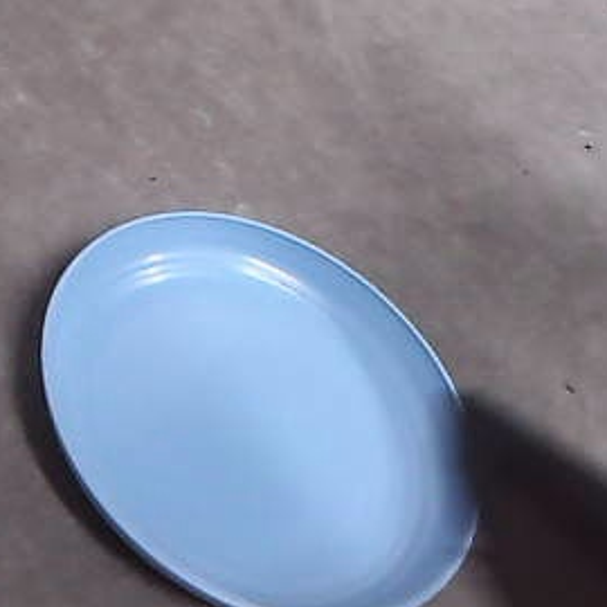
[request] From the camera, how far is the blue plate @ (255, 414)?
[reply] About 0.447 m
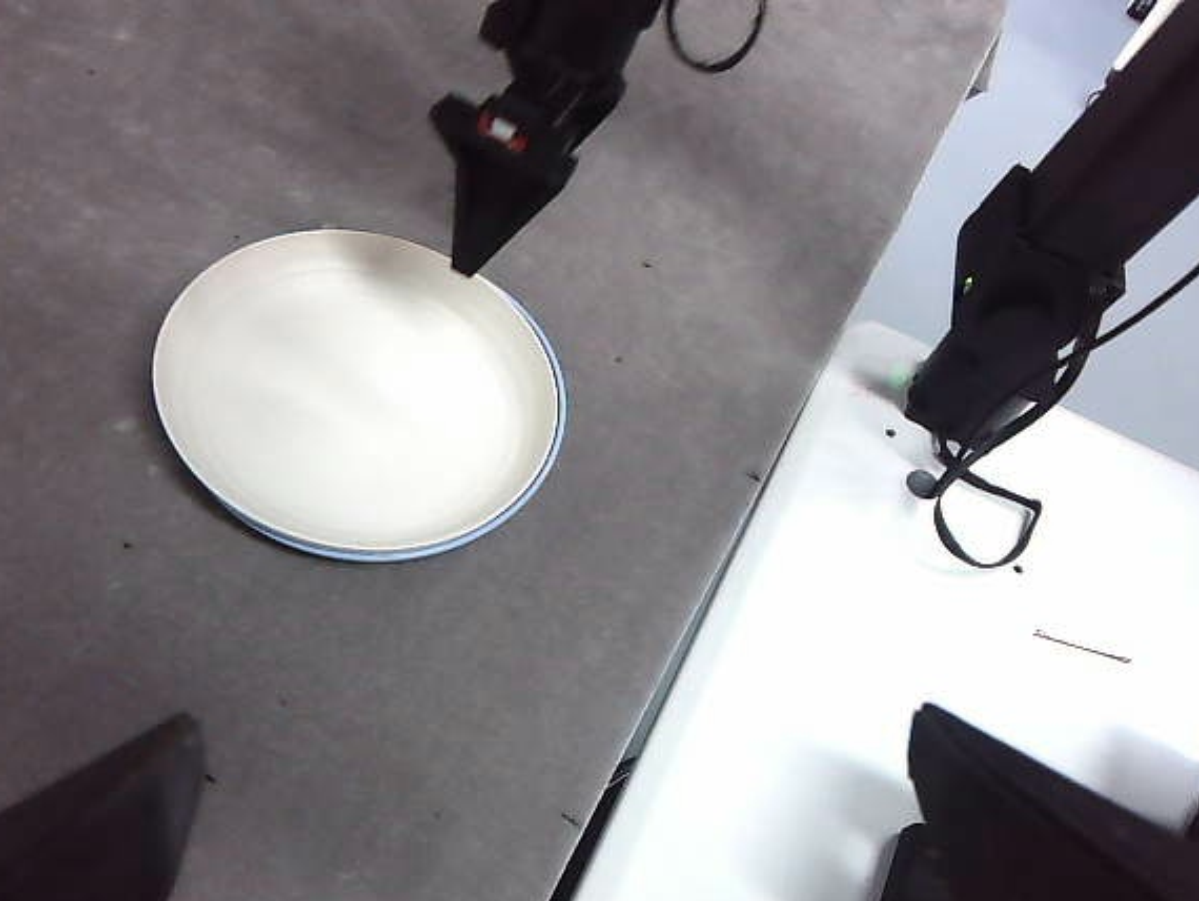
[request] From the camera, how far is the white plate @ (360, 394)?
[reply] About 0.519 m
